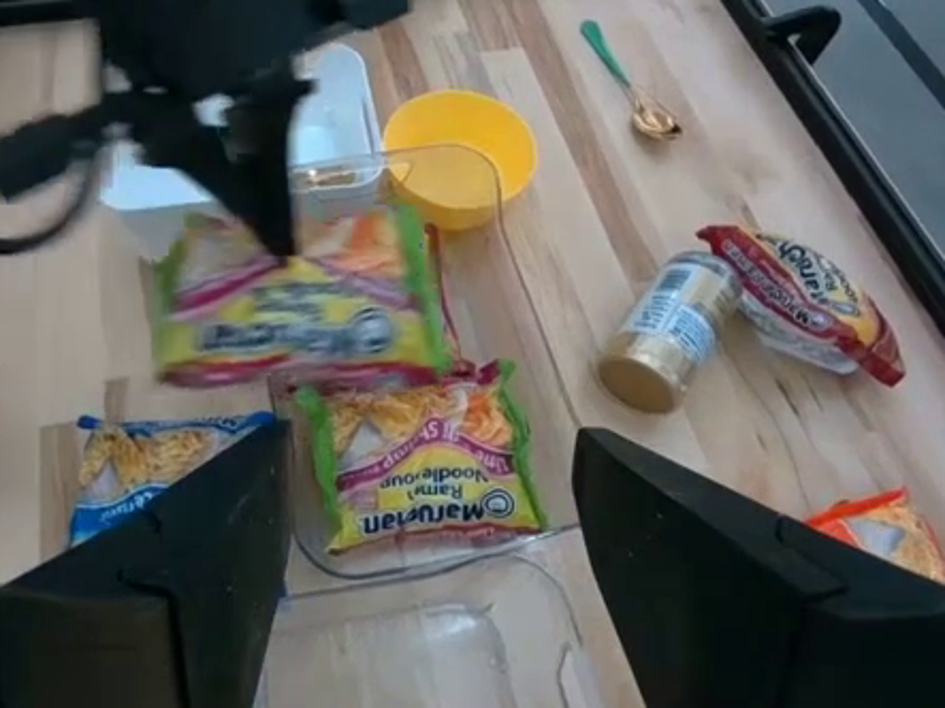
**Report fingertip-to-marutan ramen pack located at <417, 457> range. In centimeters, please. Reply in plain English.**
The marutan ramen pack located at <417, 457> lies roughly 30.4cm from the fingertips.

